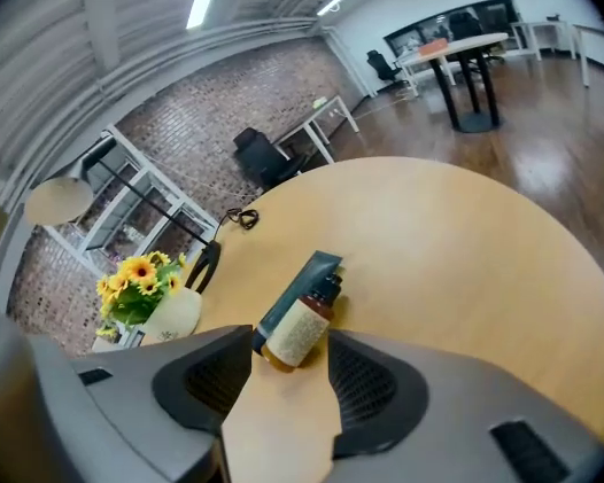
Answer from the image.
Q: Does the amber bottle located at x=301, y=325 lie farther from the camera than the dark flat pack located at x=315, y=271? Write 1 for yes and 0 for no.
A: 0
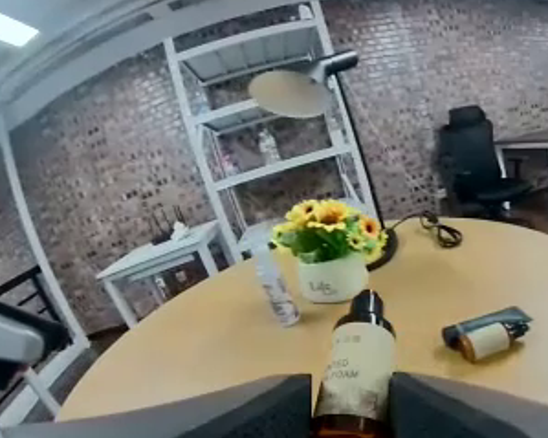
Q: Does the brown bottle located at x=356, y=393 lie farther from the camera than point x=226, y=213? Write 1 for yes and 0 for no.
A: 0
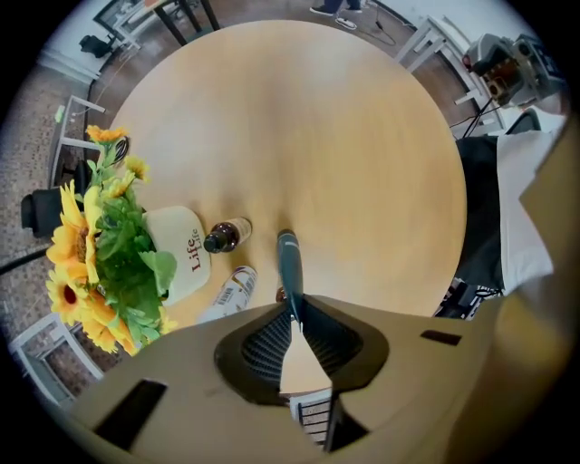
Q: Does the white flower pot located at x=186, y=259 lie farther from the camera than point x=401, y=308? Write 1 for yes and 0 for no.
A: 0
